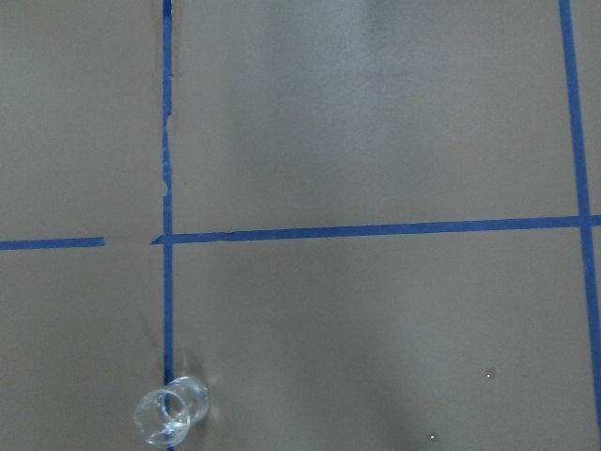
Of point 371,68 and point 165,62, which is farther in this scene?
point 165,62

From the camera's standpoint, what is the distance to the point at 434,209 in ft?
1.361

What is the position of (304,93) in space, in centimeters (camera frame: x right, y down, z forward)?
(0.3, -13.3, 44.2)

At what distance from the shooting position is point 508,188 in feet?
1.334

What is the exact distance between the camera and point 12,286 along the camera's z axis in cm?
47.2

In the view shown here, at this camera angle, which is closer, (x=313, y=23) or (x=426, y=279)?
(x=426, y=279)

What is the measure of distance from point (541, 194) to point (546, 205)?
10 mm

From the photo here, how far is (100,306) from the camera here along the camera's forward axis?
0.456 metres

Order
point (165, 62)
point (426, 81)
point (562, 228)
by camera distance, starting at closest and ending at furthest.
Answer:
1. point (562, 228)
2. point (426, 81)
3. point (165, 62)

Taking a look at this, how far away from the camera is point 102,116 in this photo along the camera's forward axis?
0.473m

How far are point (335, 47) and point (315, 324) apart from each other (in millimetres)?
278

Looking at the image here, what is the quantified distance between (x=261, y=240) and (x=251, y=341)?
0.101 metres

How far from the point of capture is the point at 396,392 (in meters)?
0.407

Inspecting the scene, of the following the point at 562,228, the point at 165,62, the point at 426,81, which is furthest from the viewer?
the point at 165,62

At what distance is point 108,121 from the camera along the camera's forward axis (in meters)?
0.471

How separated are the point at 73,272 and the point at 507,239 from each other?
1.445 feet

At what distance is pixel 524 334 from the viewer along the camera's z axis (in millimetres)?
395

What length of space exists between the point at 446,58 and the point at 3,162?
489 millimetres

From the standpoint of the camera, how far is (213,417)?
430 mm

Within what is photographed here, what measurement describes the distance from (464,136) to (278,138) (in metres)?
0.181

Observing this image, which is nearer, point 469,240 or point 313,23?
point 469,240

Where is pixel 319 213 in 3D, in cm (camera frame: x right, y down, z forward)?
(1.8, -1.0, 43.0)

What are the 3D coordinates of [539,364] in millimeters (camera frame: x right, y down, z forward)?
(215, 127, 391)
